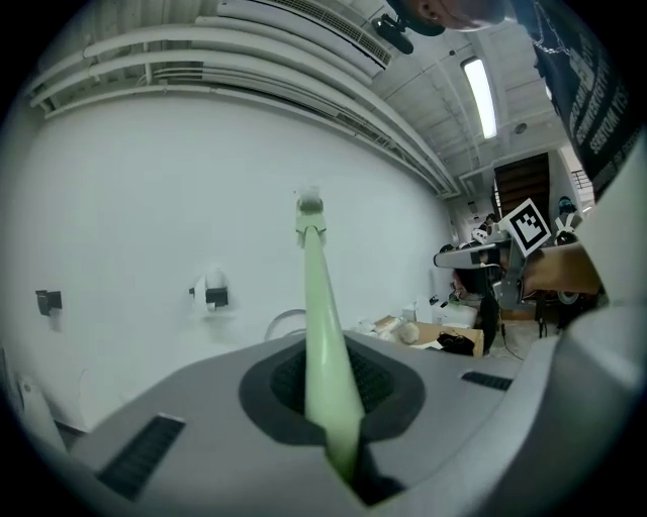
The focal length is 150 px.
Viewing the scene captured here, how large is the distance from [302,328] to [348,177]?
1.254 metres

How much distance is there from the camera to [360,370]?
2.89 inches

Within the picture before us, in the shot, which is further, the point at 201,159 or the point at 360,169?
the point at 360,169

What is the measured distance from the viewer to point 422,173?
2041 mm

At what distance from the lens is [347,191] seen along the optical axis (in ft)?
4.058

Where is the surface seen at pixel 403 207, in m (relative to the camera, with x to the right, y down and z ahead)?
(1.012, -0.647, 1.785)

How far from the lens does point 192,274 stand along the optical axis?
604mm

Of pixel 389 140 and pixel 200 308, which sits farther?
pixel 389 140

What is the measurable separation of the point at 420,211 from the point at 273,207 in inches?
86.73

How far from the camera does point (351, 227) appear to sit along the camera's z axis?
1.202m

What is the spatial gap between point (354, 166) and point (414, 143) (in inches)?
38.45

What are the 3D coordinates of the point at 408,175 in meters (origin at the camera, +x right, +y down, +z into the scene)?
(1.347, -1.330, 2.102)

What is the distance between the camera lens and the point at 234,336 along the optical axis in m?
0.671

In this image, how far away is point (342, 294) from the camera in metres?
1.067

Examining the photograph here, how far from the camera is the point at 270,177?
2.889ft

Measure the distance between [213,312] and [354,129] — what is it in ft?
6.638

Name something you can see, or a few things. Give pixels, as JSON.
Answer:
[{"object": "handle", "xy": [326, 342]}]

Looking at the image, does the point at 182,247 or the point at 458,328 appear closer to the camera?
the point at 182,247
